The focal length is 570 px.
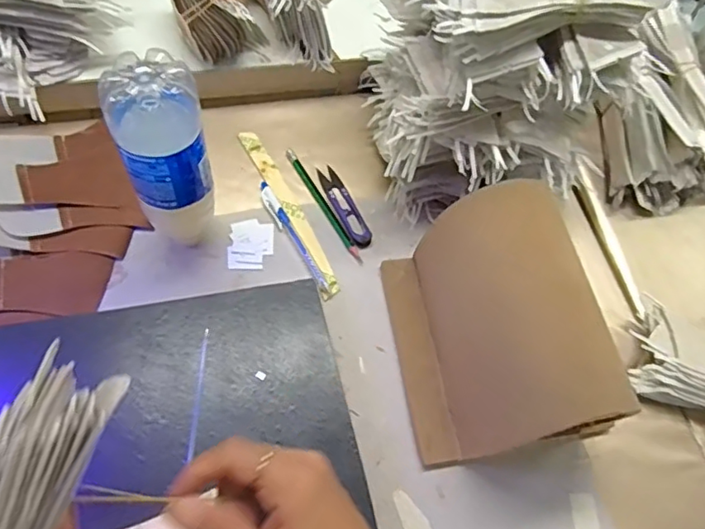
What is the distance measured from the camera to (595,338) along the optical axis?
39.7cm

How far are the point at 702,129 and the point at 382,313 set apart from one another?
385 mm

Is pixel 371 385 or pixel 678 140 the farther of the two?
pixel 678 140

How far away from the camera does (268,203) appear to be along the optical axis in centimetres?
56.3

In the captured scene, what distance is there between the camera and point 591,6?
44.4 centimetres

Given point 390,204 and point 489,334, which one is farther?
point 390,204

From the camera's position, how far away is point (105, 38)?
589mm

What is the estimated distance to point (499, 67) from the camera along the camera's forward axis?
448 millimetres

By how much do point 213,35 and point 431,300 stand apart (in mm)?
344

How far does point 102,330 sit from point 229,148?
22.9cm

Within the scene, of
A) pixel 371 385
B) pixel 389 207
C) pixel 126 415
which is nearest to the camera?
pixel 126 415

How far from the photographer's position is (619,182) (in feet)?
1.981

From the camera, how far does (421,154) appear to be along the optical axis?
0.516 m

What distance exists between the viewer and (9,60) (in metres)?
0.545

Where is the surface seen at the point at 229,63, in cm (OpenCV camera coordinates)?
(-13.2, -21.6, 60.7)

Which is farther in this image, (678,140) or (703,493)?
(678,140)

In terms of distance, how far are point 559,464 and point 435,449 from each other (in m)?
0.105

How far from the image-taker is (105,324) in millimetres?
469

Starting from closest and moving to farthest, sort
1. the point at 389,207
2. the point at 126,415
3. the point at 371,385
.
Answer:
1. the point at 126,415
2. the point at 371,385
3. the point at 389,207

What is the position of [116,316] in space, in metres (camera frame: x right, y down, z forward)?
(-0.200, 0.044, 0.474)

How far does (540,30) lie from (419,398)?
12.19 inches

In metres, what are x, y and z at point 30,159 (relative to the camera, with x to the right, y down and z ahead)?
(-0.311, -0.102, 0.536)

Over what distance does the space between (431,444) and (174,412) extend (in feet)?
0.685
